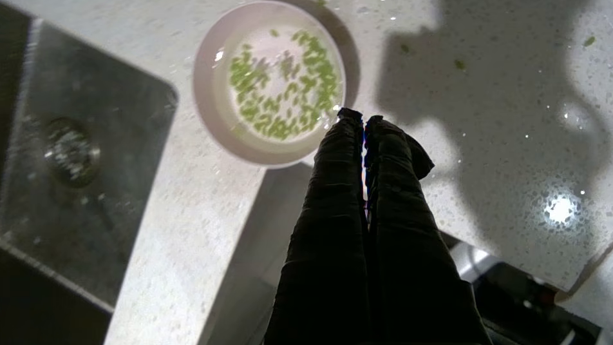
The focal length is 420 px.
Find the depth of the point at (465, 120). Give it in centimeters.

32.6 centimeters.

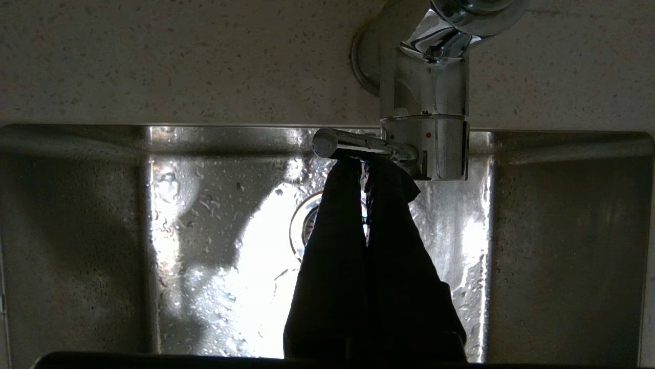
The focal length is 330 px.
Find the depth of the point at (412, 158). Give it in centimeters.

16.6 centimeters.

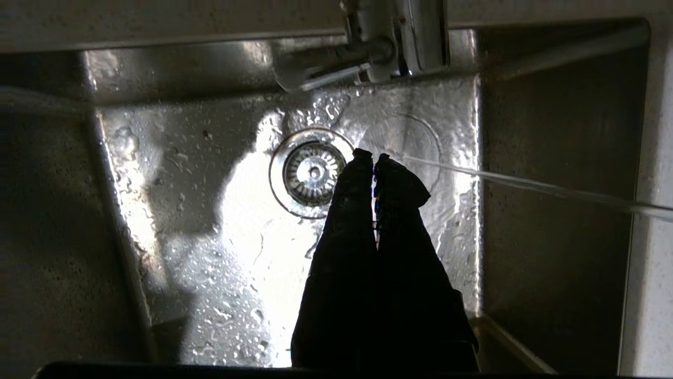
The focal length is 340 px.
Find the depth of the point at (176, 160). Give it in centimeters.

40.2 centimeters.

